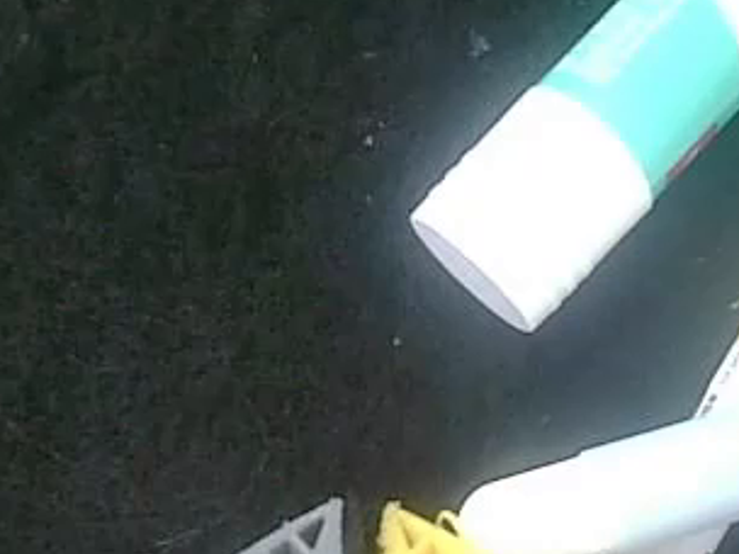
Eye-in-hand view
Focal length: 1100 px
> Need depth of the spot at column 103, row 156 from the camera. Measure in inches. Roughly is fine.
6 in
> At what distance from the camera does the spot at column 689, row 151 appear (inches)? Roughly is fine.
5 in
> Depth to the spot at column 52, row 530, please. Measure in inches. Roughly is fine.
5 in
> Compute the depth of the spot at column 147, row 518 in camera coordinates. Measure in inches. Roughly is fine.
5 in
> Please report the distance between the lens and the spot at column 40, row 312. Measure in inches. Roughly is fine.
6 in
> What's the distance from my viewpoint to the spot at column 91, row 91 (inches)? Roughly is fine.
6 in
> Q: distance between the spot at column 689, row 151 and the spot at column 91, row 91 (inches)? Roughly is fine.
3 in
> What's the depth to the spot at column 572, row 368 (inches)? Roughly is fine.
5 in
